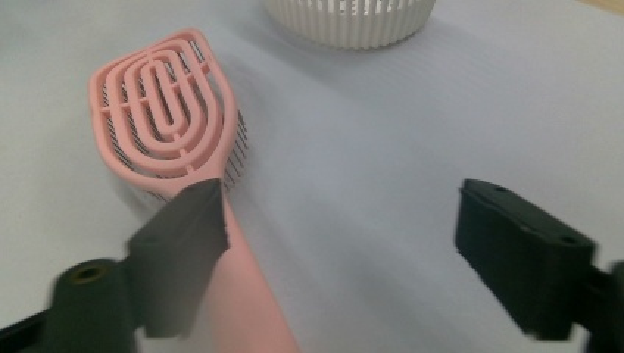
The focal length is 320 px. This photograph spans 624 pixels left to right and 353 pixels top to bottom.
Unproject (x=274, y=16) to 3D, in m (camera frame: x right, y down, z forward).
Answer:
(-0.030, -0.127, 0.255)

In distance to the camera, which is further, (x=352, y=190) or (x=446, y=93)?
(x=446, y=93)

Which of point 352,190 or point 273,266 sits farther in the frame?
point 352,190

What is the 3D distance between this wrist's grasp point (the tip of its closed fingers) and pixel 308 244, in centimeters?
5.6

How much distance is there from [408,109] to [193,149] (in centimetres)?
13.2

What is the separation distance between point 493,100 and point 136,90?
0.21 meters

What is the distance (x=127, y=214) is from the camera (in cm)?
17.5

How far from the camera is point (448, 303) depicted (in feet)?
0.47

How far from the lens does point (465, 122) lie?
19.5 cm

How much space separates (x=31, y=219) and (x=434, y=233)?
216mm

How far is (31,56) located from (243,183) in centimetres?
22.4

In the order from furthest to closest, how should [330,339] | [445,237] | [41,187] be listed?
[41,187]
[445,237]
[330,339]

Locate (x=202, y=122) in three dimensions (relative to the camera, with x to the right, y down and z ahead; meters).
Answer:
(-0.056, -0.027, 0.164)

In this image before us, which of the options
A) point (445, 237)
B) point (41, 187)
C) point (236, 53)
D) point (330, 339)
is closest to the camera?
point (330, 339)

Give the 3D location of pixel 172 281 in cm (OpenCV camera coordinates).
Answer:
(-2.8, 2.1, 6.4)

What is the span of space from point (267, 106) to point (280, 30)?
84 mm

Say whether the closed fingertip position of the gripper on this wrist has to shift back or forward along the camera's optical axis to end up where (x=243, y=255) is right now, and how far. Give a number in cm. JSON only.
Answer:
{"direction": "forward", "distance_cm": 2.4}

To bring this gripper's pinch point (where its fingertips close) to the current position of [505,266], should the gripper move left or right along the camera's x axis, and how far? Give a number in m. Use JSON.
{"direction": "right", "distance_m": 0.038}

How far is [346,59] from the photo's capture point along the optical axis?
233 millimetres

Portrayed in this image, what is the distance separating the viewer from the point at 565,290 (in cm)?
6.4

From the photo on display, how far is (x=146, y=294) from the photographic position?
0.209ft

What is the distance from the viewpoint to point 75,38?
26.6 cm

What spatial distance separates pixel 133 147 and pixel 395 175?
13.8cm

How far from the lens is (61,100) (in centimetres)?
22.5

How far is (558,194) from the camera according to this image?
0.17 metres

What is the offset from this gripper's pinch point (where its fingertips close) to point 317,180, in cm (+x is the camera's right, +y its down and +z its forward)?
(-0.6, -0.4, 6.8)

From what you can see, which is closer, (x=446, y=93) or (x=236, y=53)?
(x=446, y=93)
